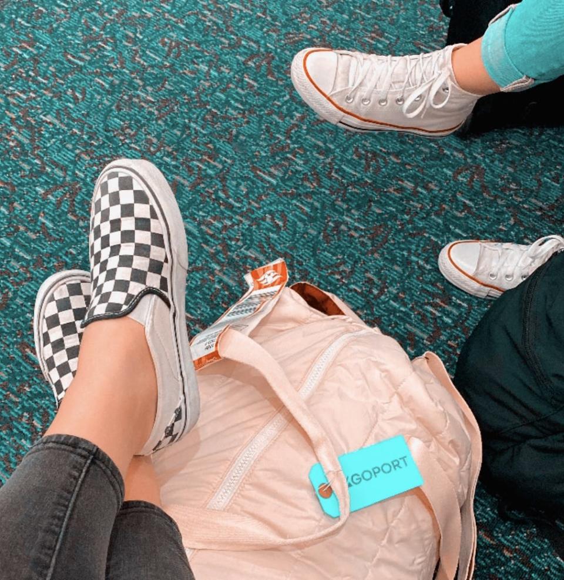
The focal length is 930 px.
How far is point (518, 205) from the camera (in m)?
1.241
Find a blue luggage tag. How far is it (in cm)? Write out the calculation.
Location: (369, 475)
Edges: (315, 494), (413, 460)
Apparent size = √((413 − 315)² + (494 − 460)²) = 104 px
Physical size ≈ 9.4 cm
Depth = focal length × physical size ÷ apparent size = 930 × 9.4 ÷ 104 = 84.1 cm
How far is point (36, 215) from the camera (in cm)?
120.7
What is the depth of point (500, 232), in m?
1.229
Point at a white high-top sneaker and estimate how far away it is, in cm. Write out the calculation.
Location: (383, 90)
Edges: (291, 76), (474, 102)
Apparent size = √((474 − 291)² + (102 − 76)²) = 185 px
Physical size ≈ 23.1 cm
Depth = focal length × physical size ÷ apparent size = 930 × 23.1 ÷ 185 = 116.1 cm
